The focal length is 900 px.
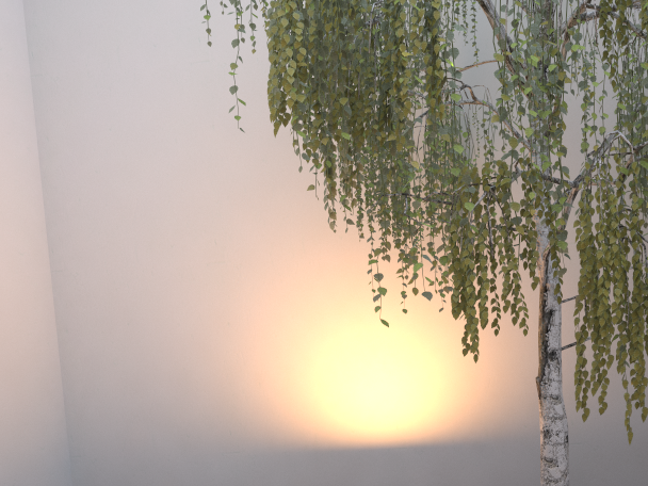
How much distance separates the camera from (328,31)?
239 centimetres

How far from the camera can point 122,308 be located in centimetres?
443

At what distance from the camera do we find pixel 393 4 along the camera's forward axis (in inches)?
98.5

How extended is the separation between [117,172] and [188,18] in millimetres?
746

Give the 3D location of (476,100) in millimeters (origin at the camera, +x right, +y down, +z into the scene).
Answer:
(520, -498, 3181)

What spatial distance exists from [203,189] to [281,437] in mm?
1176

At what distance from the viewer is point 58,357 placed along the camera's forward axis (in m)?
4.53

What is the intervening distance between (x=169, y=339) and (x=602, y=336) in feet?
8.56

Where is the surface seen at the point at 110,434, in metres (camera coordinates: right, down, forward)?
(-0.97, 0.91, 4.47)

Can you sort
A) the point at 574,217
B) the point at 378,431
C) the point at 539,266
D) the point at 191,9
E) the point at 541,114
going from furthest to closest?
the point at 191,9 > the point at 378,431 > the point at 574,217 > the point at 539,266 > the point at 541,114

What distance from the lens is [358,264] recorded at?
13.3 ft

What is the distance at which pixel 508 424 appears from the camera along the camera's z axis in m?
3.83

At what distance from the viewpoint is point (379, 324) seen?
4019 mm

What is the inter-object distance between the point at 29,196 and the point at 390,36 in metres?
2.52

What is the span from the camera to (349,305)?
4067 millimetres

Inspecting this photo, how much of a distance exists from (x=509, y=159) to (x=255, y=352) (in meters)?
1.43

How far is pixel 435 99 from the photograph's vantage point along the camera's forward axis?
92.2 inches

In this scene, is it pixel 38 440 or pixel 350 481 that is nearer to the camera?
pixel 350 481

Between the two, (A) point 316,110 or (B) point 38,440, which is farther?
(B) point 38,440

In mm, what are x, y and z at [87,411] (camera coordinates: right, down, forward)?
(-1076, 807, 4502)

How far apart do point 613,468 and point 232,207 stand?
2.07m

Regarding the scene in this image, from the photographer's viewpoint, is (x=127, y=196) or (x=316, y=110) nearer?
(x=316, y=110)

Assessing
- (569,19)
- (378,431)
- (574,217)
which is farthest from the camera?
(378,431)
